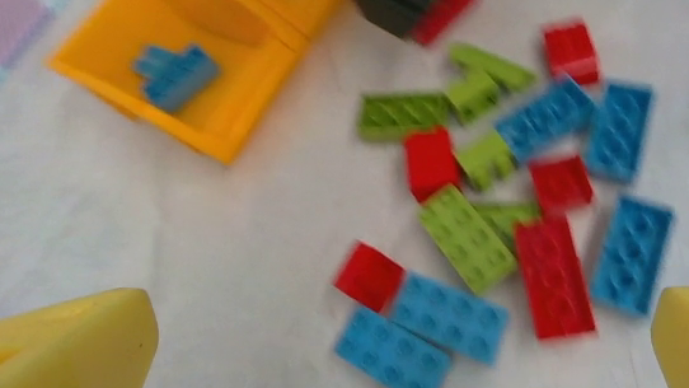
Q: Which side edge, right or left, could the lime green brick near column 462, row 233 reach only after the longer sideways trip?
A: Left.
Q: Splitting the image down the middle and listing items per half, on which half's list, left or right, does the lime green brick near column 462, row 233 not appear?
A: Left.
